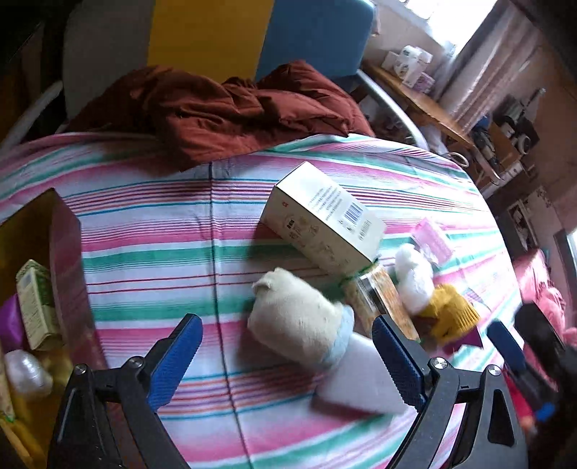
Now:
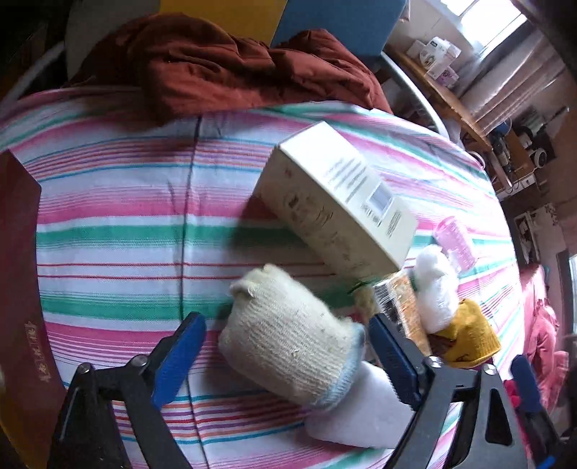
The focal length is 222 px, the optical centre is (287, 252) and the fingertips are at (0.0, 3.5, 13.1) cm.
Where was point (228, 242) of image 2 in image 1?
[246, 257]
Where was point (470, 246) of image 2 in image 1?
[444, 240]
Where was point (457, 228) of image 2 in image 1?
[430, 226]
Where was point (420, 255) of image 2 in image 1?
[397, 253]
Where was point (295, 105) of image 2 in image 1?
[284, 144]
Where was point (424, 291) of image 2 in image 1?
[403, 281]
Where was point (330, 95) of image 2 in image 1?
[311, 131]
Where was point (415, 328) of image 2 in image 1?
[397, 310]
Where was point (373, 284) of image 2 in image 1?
[357, 278]
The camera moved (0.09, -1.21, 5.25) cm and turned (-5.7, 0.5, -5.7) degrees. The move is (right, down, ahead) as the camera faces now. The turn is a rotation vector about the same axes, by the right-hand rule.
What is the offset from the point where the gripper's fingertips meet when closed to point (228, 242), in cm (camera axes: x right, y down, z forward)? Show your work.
In image 1: (246, 257)
Lens distortion: small
With the camera's turn undone = (246, 257) rotated by (5.7, -0.5, 5.7) degrees = (245, 231)
Parallax in x = 245 - 228 = 17 px
Pixels from centre = 245 - 287 = -42 px
Depth = (focal length * move right - pixels from centre * move ahead) / parallax = (222 * 0.09 - (-42) * 5.25) / 17 = (19.98 - (-220.5)) / 17 = 240.48 / 17 = 14.1 cm
Right of the camera = (x - centre x) * depth / focal length = (228 - 287) * 14.1 / 222 = -3.7 cm
Down from the camera = (y - centre y) * depth / focal length = (242 - 252) * 14.1 / 222 = -0.6 cm
Offset = (right, down, depth) - fingertips = (-3.7, -0.6, 14.1) - (0.0, 3.5, 13.1) = (-3.7, -4.1, 1.0) cm
Between the fingers? no
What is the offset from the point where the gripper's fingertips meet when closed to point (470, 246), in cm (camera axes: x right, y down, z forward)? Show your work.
In image 1: (444, 240)
Lens distortion: too large to triangulate
Depth ≈ 19.5 cm
Right of the camera ≈ 21.5 cm
Down from the camera ≈ -0.7 cm
Offset = (right, down, depth) - fingertips = (21.5, -0.7, 19.5) - (0.0, 3.5, 13.1) = (21.5, -4.2, 6.4) cm
Between the fingers? no
